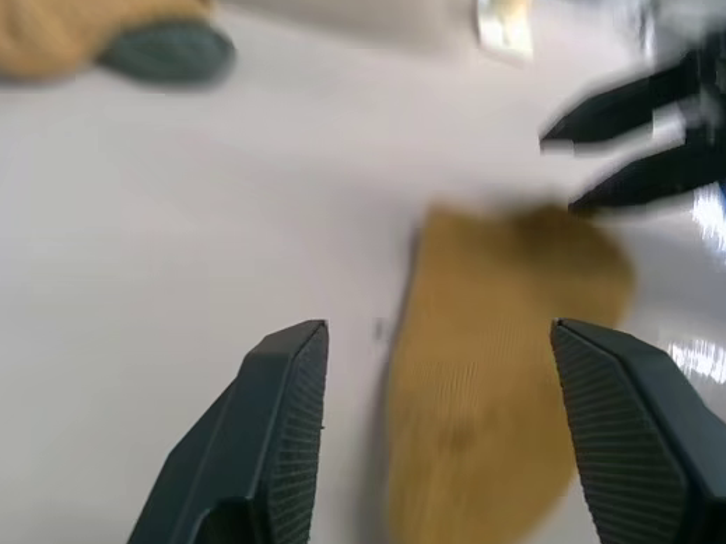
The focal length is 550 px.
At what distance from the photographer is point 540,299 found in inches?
8.26

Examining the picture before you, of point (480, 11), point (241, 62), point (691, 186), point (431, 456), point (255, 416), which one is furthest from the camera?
point (480, 11)

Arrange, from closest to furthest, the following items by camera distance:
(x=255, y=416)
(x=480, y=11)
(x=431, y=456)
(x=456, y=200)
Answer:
(x=255, y=416)
(x=431, y=456)
(x=456, y=200)
(x=480, y=11)

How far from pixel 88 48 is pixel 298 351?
26.2 centimetres

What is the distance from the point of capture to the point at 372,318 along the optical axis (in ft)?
0.625

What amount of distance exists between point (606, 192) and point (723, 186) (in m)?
0.042

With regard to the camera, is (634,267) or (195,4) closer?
(634,267)

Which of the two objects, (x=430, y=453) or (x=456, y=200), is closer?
(x=430, y=453)

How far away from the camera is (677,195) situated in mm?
208

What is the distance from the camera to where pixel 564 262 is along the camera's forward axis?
0.751 ft

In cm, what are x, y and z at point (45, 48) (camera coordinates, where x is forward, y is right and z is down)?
(26.4, -14.6, -10.3)

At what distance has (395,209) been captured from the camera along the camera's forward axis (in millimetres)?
240

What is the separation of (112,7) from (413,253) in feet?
0.692

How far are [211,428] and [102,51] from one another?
269mm

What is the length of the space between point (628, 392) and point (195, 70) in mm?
281

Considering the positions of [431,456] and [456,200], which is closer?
[431,456]

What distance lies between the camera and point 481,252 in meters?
0.224

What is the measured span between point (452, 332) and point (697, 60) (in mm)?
156

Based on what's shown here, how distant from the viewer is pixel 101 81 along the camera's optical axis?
0.900 ft

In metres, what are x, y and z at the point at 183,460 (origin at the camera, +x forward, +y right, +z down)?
(0.066, -0.021, 0.023)

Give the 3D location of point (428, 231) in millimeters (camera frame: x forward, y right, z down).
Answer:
(225, 27, -16)

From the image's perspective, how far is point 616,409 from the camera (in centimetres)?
7.4

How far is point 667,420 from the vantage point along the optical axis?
0.063 meters
